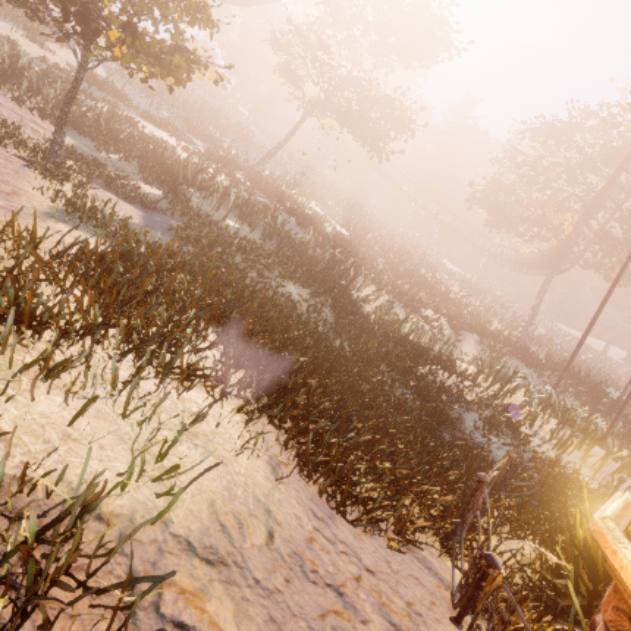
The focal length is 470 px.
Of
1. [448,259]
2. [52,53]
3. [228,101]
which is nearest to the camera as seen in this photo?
[52,53]

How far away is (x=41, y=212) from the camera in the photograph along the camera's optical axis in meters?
6.86

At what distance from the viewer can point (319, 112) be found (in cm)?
3110

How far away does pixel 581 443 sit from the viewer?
1448 centimetres

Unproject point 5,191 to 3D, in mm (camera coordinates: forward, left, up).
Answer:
(6949, 4882, 1965)

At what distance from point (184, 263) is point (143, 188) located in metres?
6.64

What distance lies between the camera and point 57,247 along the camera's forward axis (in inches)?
224

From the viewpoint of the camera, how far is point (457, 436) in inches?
441

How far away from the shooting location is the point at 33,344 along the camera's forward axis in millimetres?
3475

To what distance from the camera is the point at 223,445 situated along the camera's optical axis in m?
4.02

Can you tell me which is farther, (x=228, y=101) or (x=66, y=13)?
(x=228, y=101)

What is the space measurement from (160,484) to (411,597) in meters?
2.63

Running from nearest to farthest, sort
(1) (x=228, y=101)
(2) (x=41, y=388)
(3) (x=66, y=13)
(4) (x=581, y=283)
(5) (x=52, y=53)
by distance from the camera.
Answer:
(2) (x=41, y=388), (3) (x=66, y=13), (5) (x=52, y=53), (1) (x=228, y=101), (4) (x=581, y=283)

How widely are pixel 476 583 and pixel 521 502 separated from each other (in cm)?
517

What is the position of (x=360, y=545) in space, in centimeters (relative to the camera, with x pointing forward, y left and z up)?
(457, -39, -207)

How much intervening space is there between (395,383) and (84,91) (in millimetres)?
20515

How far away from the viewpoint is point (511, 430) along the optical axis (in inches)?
481

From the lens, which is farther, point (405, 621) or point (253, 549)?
point (405, 621)

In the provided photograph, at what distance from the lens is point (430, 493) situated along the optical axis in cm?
706

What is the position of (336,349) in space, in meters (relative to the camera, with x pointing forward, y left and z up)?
(9.73, -0.41, -0.65)

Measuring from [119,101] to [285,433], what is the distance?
26410 millimetres

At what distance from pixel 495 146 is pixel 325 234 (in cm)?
5311

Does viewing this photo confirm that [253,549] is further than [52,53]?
No
